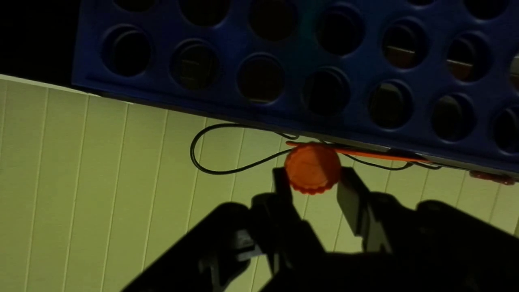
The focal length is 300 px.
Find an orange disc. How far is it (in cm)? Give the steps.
Pixel: (312, 162)
Endpoints: (288, 177), (338, 158)
Size in the image = √((338 - 288)² + (177 - 158)²) = 53 px
Real size ≈ 2.9 cm
Distance from the camera = focal length · real size / size in the image = 300 · 2.9 / 53 = 16.4 cm
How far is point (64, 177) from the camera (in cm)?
65.5
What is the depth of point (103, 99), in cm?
63.1
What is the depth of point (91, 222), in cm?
67.1
